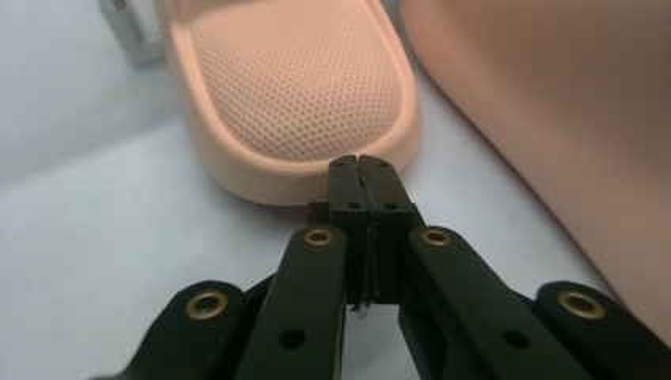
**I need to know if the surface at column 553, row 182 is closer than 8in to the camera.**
yes

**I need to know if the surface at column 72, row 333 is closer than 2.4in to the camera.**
no

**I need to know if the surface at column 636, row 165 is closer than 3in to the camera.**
no

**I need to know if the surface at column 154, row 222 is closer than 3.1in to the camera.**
no

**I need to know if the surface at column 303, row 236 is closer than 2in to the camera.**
no

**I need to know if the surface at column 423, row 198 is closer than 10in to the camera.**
yes

